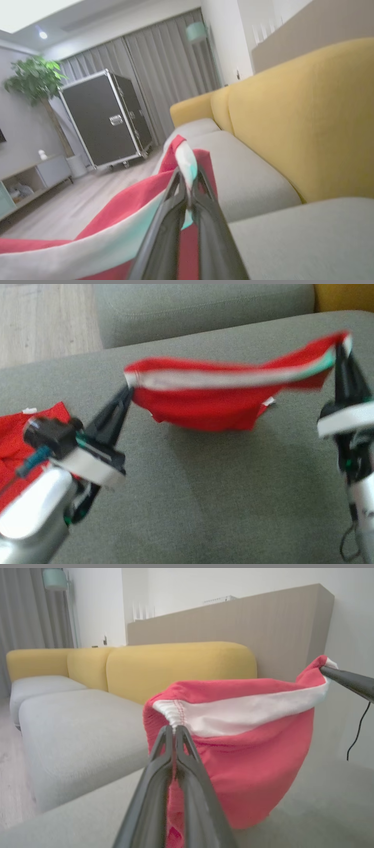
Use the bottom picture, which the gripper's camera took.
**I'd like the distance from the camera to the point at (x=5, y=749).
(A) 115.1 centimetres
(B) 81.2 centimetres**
A

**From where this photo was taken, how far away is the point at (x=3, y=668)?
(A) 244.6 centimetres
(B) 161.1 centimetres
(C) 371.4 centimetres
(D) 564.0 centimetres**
A

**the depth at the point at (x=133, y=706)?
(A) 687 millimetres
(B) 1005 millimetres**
B

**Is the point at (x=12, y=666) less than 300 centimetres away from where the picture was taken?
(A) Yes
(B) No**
A

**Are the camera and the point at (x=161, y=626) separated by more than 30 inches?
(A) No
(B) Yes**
B

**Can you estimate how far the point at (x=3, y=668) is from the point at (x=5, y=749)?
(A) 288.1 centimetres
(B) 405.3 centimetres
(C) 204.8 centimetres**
C

